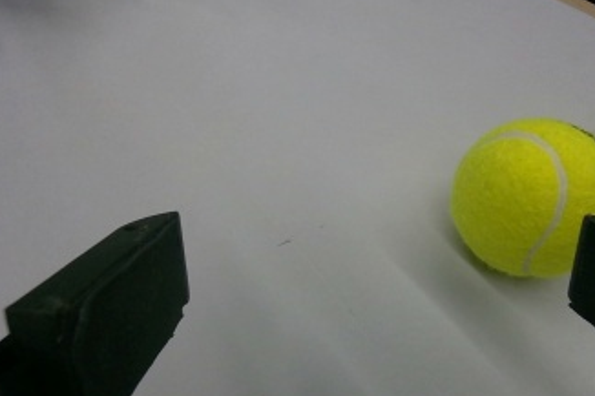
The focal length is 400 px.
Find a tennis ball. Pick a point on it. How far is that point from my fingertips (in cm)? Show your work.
Where the fingertips would meet: at (375, 225), depth: about 11.2 cm
Tennis ball: at (539, 179), depth: about 13.9 cm
Forward = object depth - fingertip depth = 13.9 - 11.2 = 2.7 cm
Right of the fingertips: about 6.0 cm
Down from the fingertips: about -1.4 cm
Distance = sqrt(forward^2 + right^2 + down^2) = sqrt(2.7^2 + 6.0^2 + (-1.4)^2) = 6.7 cm
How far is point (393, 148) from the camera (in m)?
0.224
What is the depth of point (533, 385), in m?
0.150
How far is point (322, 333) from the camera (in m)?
0.153
